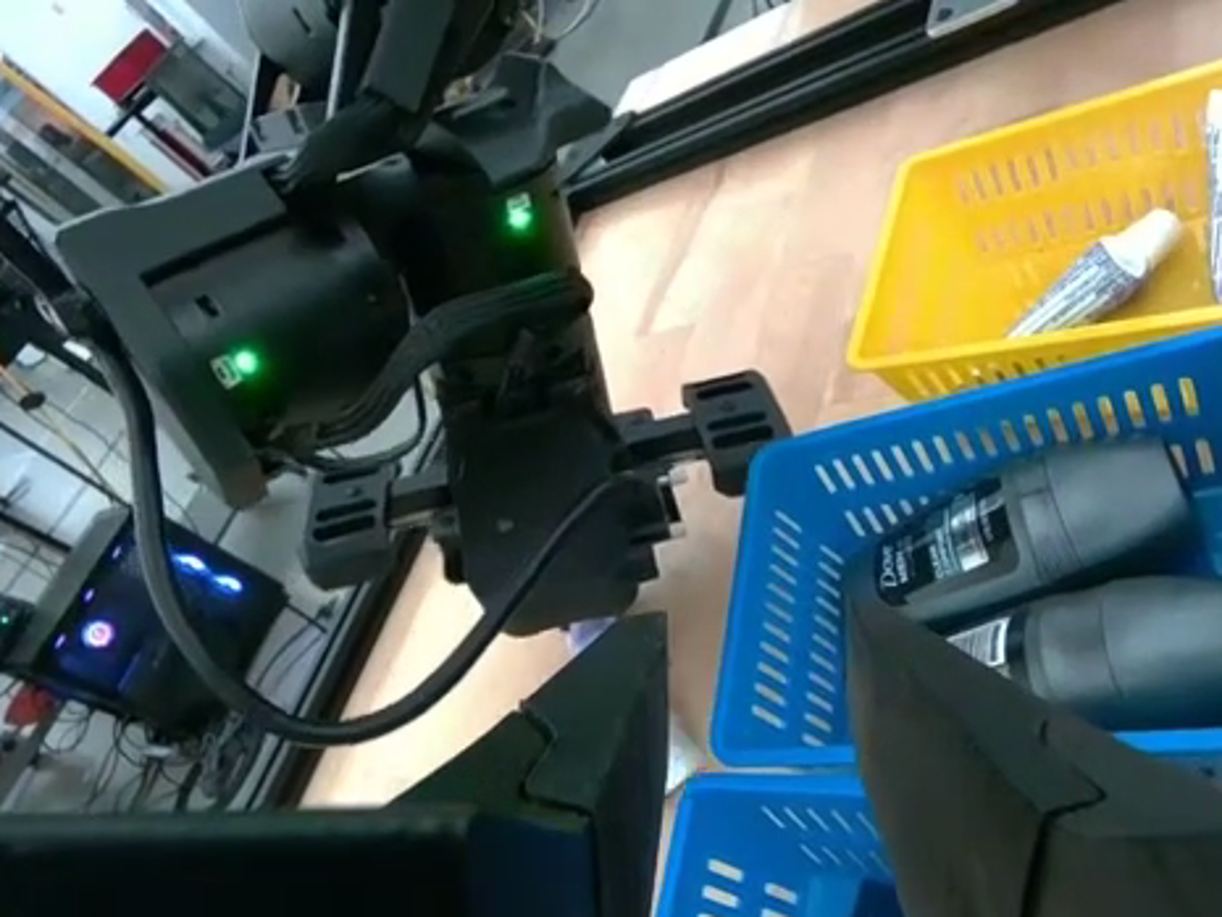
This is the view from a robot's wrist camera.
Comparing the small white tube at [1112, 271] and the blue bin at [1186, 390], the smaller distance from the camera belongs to the blue bin.
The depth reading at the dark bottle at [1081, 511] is 9 inches.
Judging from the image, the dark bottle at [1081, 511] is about 4 inches long.
